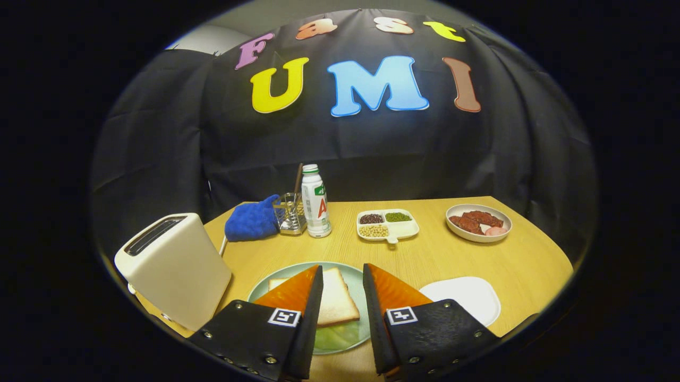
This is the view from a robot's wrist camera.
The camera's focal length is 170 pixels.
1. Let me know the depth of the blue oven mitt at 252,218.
It's roughly 0.437 m from the lens.
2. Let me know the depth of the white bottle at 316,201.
It's roughly 0.413 m from the lens.
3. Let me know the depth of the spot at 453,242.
It's roughly 0.348 m from the lens.
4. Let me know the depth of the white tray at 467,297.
It's roughly 0.174 m from the lens.
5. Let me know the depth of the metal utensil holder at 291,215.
It's roughly 0.459 m from the lens.
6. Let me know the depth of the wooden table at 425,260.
It's roughly 0.309 m from the lens.
